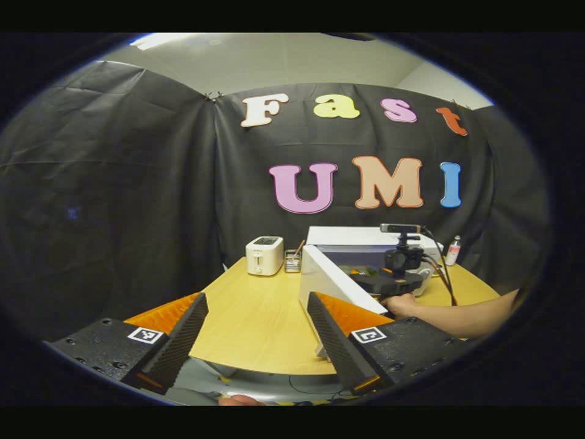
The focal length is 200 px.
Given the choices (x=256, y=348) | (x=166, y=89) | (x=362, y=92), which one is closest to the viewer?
(x=256, y=348)

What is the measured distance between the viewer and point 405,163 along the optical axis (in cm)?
81.6

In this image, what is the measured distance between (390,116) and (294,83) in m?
0.54

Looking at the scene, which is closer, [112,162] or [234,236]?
[112,162]

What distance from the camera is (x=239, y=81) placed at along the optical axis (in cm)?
83.7

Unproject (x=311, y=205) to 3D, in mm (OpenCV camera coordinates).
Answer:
(89, -76, 912)

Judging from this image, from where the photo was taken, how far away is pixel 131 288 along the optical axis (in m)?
0.50

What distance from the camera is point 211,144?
0.88 meters

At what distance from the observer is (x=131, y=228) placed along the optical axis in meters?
0.52

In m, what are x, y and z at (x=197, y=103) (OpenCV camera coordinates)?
(-0.450, -0.681, 0.736)

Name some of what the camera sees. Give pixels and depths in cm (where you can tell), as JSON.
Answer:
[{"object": "white toaster", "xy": [264, 255], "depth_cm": 72.8}, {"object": "microwave", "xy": [356, 239]}, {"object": "wooden table", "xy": [253, 329], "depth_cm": 43.0}, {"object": "small bottle", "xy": [453, 250]}, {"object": "small holder", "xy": [292, 261], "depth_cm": 84.5}]

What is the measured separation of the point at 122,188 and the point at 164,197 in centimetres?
20.2

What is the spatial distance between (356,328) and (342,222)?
2.761ft

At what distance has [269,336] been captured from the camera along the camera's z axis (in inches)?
15.93

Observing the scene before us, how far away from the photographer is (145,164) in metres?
0.55

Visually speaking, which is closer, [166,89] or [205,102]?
[166,89]

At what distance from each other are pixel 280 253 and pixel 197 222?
0.43 meters

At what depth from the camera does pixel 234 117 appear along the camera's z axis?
852mm
